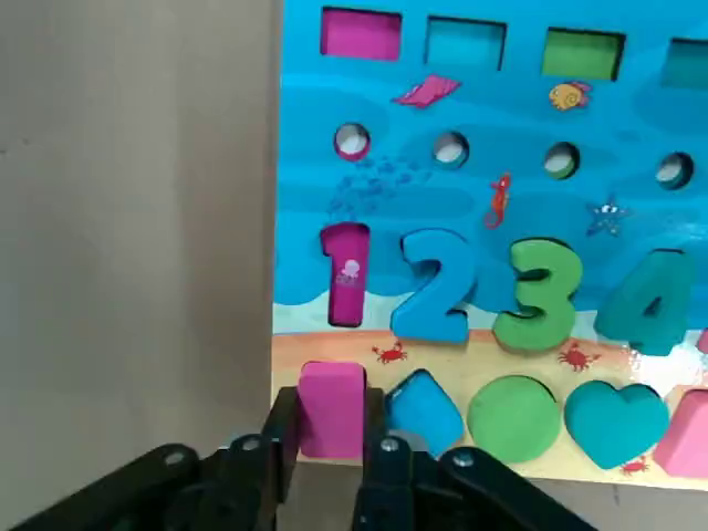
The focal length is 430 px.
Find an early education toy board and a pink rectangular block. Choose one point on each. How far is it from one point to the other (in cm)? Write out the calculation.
Early education toy board: pixel (492, 220), depth: about 15.6 cm
Pink rectangular block: pixel (330, 387), depth: about 15.3 cm
Difference in the image plane: about 8.4 cm
Depth difference = 15.6 - 15.3 = 0.3 cm
Straight-line distance = sqrt(difference in the image plane^2 + depth difference^2) = sqrt(8.4^2 + 0.3^2) = 8.4 cm
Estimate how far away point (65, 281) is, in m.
0.17
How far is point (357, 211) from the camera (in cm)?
15.5
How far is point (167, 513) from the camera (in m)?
0.10
